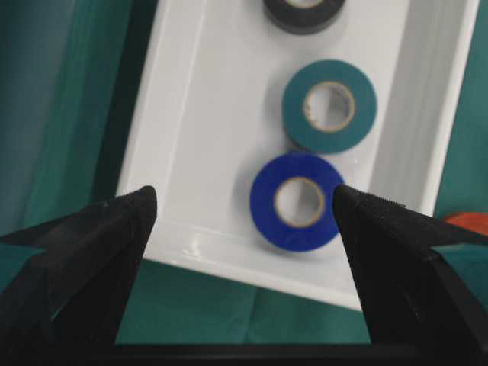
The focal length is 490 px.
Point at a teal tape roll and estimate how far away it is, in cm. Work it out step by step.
Position in the image: (339, 74)
Edges: (282, 106), (376, 106)
Size in pixels = 376 - 282 = 94 px
True size ≈ 7.0 cm
Depth = focal length * true size / size in pixels = 490 * 7.0 / 94 = 36.5 cm
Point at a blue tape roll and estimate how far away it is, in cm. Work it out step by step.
Position in the image: (290, 165)
Edges: (290, 250), (300, 152)
Size in pixels = sqrt((300 - 290)^2 + (250 - 152)^2) = 99 px
True size ≈ 7.4 cm
Depth = focal length * true size / size in pixels = 490 * 7.4 / 99 = 36.6 cm
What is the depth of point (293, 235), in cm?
36.4
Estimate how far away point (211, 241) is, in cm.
38.5
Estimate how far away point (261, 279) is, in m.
0.342
